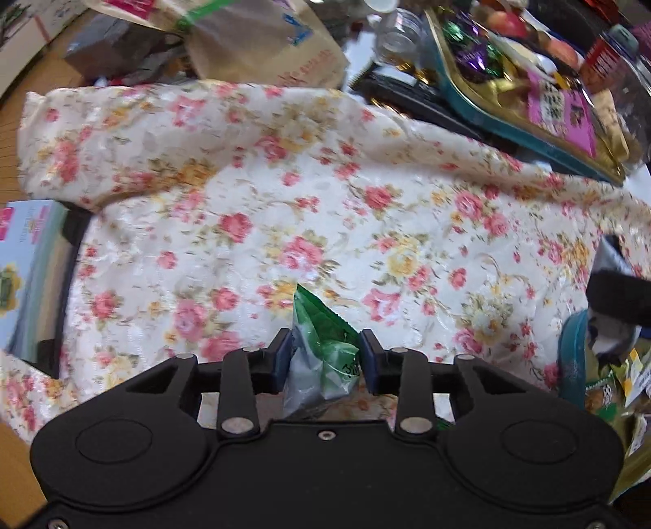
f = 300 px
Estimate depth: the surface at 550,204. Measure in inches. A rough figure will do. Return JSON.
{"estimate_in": 10}
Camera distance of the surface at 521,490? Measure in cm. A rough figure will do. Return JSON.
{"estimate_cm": 3}
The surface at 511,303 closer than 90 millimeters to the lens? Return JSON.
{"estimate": false}
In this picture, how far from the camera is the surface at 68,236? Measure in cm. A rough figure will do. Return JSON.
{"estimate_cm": 18}
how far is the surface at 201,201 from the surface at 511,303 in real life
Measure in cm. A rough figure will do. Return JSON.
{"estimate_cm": 26}
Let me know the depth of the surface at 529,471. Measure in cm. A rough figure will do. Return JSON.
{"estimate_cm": 4}
